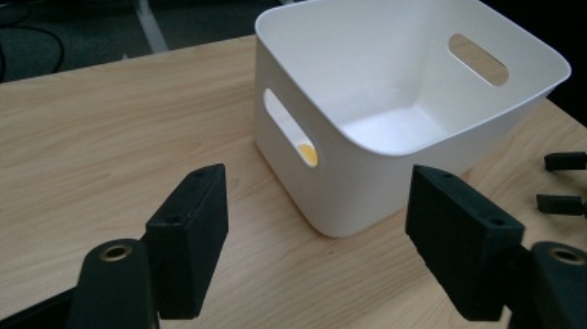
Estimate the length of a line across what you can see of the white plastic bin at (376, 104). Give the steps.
True size ≈ 28.4 cm
Edges: (263, 152), (495, 12)
Apparent size = √((495 − 263)² + (152 − 12)²) = 271 px
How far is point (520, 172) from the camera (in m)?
0.423
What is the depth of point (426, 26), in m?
0.403
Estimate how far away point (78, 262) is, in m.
0.285
